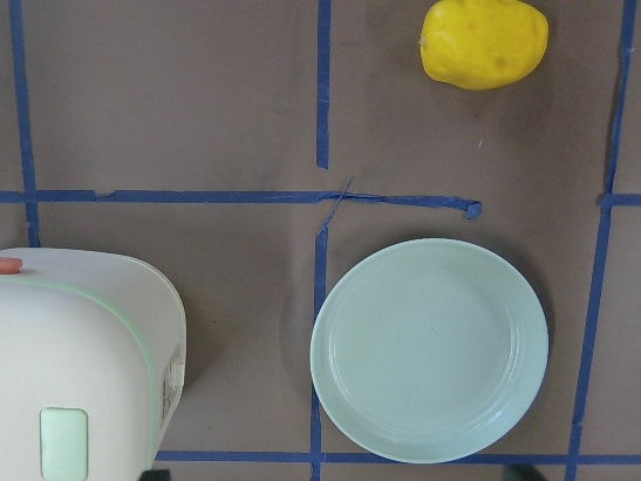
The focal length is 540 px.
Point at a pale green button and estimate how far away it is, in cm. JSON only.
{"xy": [62, 425], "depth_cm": 29.7}
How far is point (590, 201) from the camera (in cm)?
45.0
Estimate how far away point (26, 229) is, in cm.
45.9
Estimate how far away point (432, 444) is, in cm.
48.0
